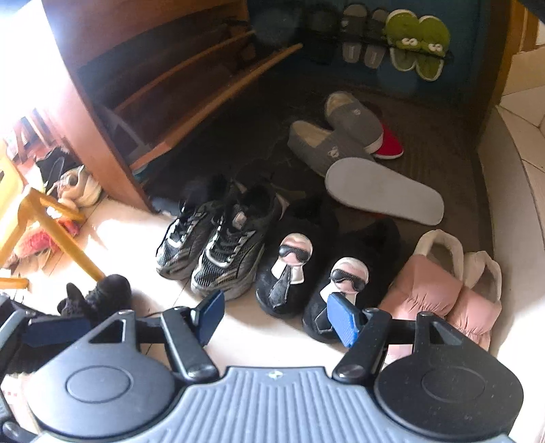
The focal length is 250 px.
What's the length of the vector from the surface at (316,79) to the surface at (479,184)? A rough figure will do. -> 754 millimetres
Range to the surface at (479,184)? A rough figure will do. -> 521 millimetres
How much more depth does the surface at (393,115) have than the surface at (175,289)? A rough figure will do. -> 251 millimetres
Could you work out the distance between the surface at (189,216) and the surface at (297,89)? A rough figure will do. -> 705 millimetres
Depth to the surface at (297,89), please. A rough figure will do. -> 854 millimetres
